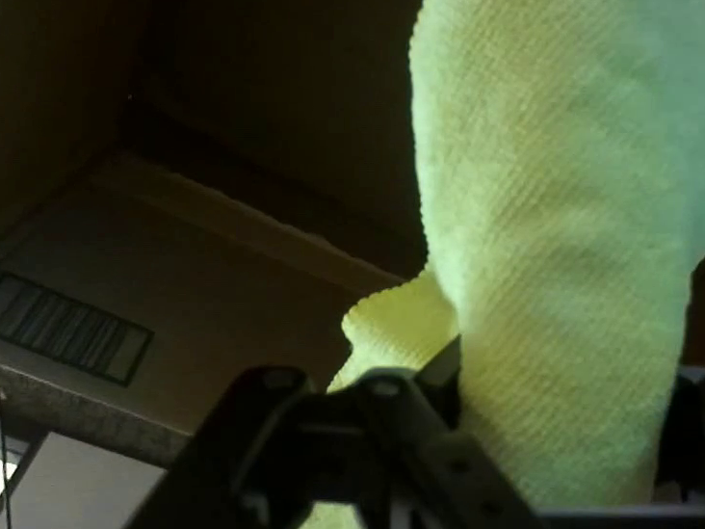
- Euclidean the towel @ (574, 192)–the spot at pixel (540, 472): 5.4 cm
- the spot at pixel (221, 53) depth: 49.3 cm
- which farther the spot at pixel (563, 507) or the spot at pixel (81, 34): The spot at pixel (81, 34)
- depth at the towel @ (574, 192): 13.5 cm
